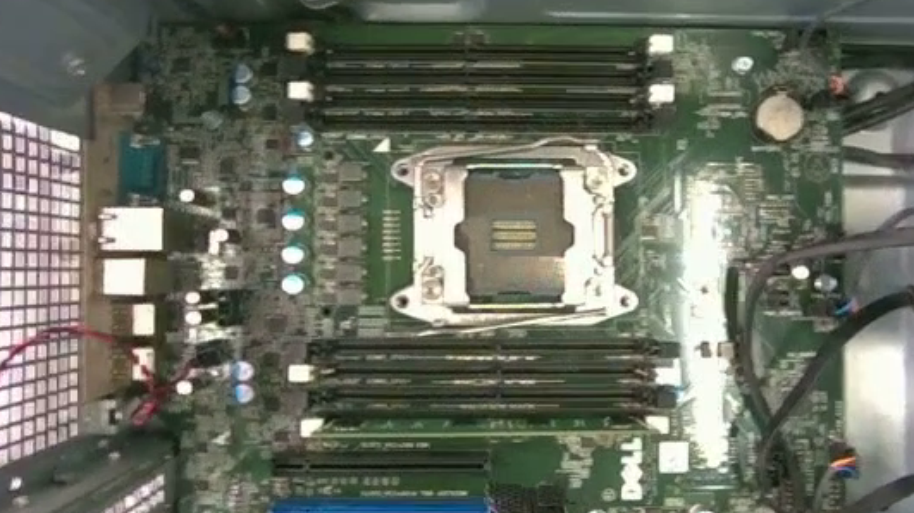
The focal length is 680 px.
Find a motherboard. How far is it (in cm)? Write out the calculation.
Pixel: (434, 293)
Edges: (127, 331), (729, 316)
Size in the image = √((729 − 127)² + (331 − 316)²) = 602 px
Real size ≈ 24.9 cm
Distance from the camera = focal length × real size / size in the image = 680 × 24.9 / 602 = 28.1 cm
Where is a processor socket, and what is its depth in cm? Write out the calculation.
Pixel: (510, 219)
Edges: (414, 234), (612, 232)
Size in the image = √((612 − 414)² + (234 − 232)²) = 198 px
Real size ≈ 8.4 cm
Distance from the camera = focal length × real size / size in the image = 680 × 8.4 / 198 = 28.8 cm
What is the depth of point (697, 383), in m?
0.289
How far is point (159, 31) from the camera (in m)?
0.291
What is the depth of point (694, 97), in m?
0.292
